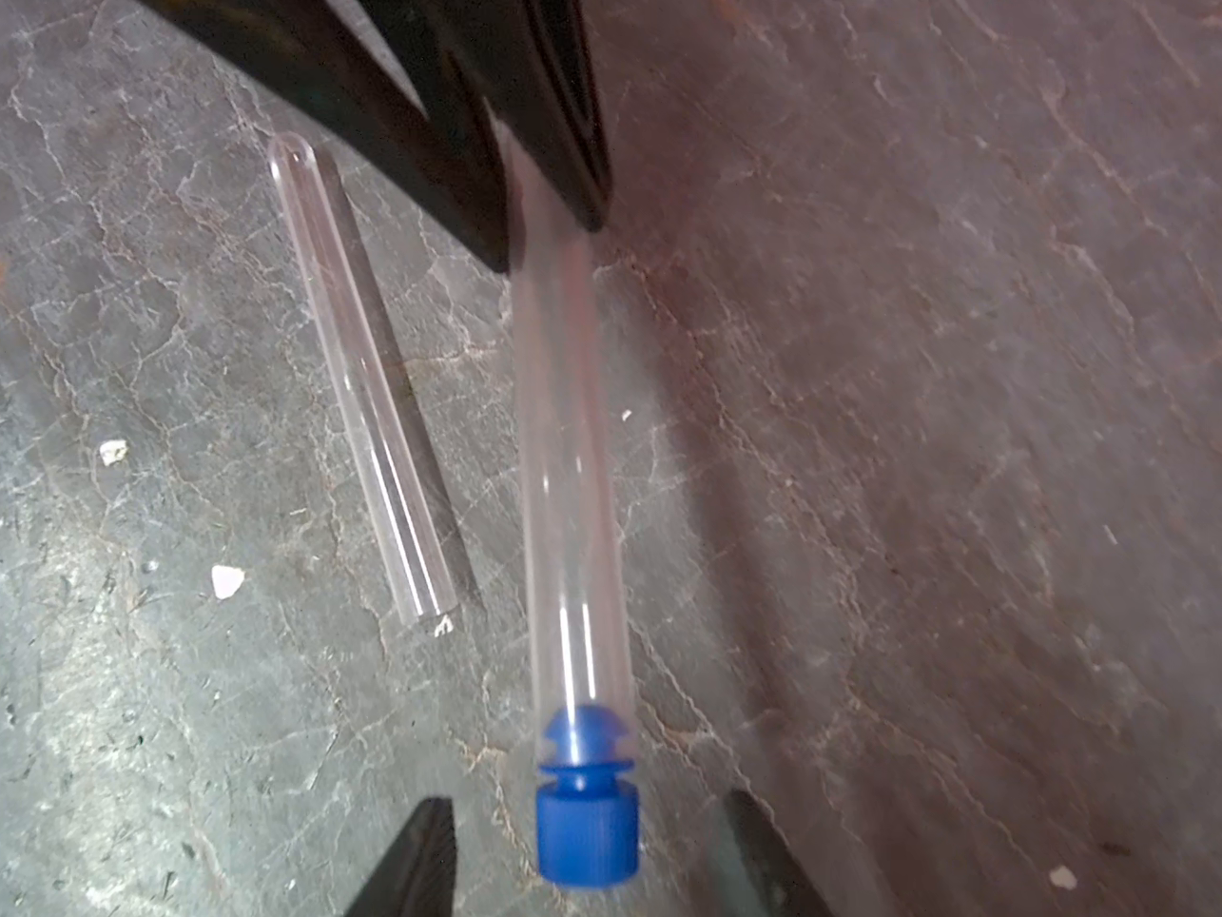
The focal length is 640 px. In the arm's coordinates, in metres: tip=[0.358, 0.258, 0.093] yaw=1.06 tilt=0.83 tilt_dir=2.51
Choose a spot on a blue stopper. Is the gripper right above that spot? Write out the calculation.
Blue stopper: pixel (584, 831)
Where the gripper would land: (581, 845)
Gap right in the picture: about -0.001 m
Gap up in the picture: about 0.003 m
Picture right, in the arm's axes = (cos(yaw), sin(yaw)) = (cos(1.06), sin(1.06)) = (0.489, 0.872)
Picture up, in the arm's axes = (-sin(yaw), cos(yaw)) = (-0.872, 0.489)
Move = gap right * picture right + gap up * picture up = -0.001 * (0.489, 0.872) + 0.003 * (-0.872, 0.489) = (-0.003, 0.001) m
Target = tip + move = (0.358, 0.258) + (-0.003, 0.001) = (0.355, 0.259) m
Distance to move = sqrt((-0.003)^2 + 0.001^2) = 0.003 m
Lined up (within 0.02 m)? 0.003 < 0.02, so yes
